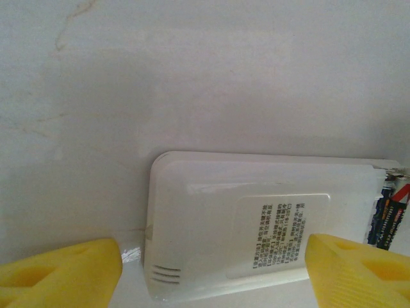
- find the forward offset of the dark battery near (x=391, y=221) from the fingertips along the approach axis
Use centimetres. Just the number.
= 2.1
- Where does the dark battery near (x=391, y=221) sit, left or right, with respect to the gripper?
= right
